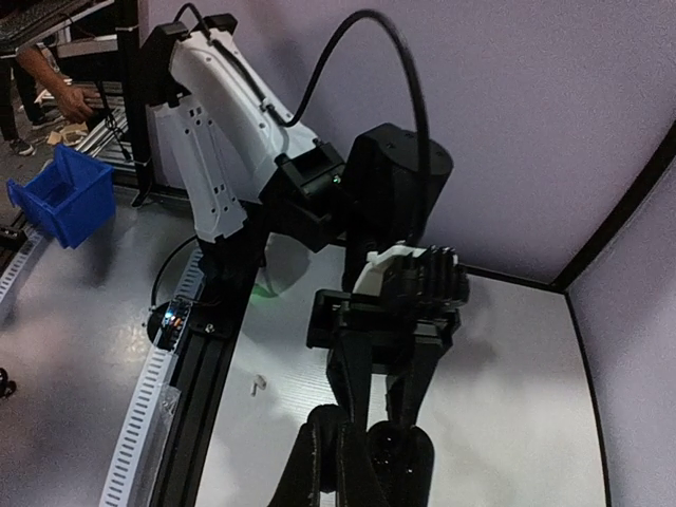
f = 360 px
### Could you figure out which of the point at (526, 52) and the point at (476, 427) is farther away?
Between the point at (526, 52) and the point at (476, 427), the greater distance from the camera belongs to the point at (476, 427).

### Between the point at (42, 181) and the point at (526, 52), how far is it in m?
distance from the point at (526, 52) to the point at (42, 181) is roughly 0.985 m

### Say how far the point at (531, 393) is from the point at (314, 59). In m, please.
A string stretched from the point at (531, 393) to the point at (314, 59) would measure 0.689 m.

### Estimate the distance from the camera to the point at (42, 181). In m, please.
The point at (42, 181) sits 0.634 m from the camera.

